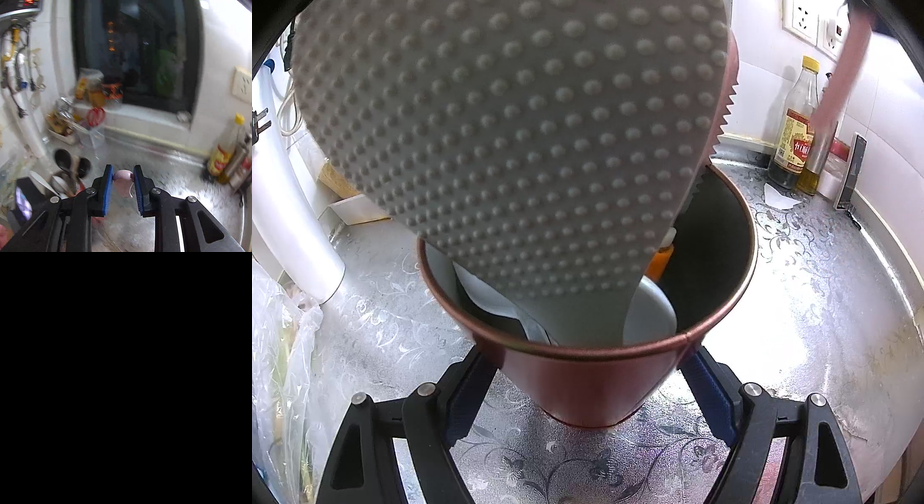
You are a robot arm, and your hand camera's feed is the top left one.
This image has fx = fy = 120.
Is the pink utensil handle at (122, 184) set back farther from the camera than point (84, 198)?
Yes
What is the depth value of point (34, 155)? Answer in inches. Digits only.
16.3
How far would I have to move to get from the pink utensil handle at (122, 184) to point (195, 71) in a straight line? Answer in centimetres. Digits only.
43.8
